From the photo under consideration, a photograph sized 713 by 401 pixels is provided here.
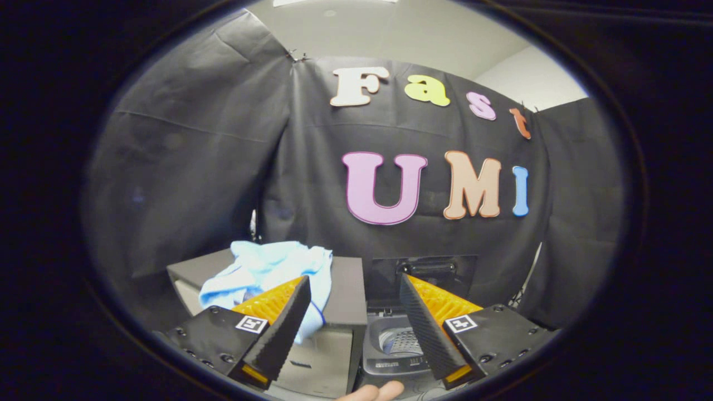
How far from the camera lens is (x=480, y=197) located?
64.2 centimetres

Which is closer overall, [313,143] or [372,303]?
[372,303]

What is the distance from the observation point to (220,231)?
16.27 inches

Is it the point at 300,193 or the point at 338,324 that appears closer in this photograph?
the point at 338,324

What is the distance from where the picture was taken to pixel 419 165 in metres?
0.635

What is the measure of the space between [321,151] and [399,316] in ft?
2.357

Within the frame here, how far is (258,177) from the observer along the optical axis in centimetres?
53.3

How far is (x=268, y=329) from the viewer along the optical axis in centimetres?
5.9

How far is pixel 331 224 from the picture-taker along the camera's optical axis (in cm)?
66.8

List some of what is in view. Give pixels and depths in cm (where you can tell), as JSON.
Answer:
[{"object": "washing machine", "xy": [398, 342], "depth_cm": 39.0}, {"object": "clothes", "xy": [267, 270]}, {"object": "grey cabinet", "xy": [348, 289], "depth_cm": 28.3}]

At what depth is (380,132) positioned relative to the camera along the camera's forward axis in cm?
63.8

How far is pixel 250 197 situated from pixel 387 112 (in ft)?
2.085

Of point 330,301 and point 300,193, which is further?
point 300,193

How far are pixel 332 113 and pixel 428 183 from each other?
1.609ft

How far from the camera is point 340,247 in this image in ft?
2.212

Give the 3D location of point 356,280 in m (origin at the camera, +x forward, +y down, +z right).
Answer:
(0.325, 0.161, -0.009)

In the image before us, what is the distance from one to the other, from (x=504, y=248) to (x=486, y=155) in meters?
0.523

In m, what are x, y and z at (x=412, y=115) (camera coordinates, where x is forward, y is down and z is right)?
(0.644, -0.438, 0.214)
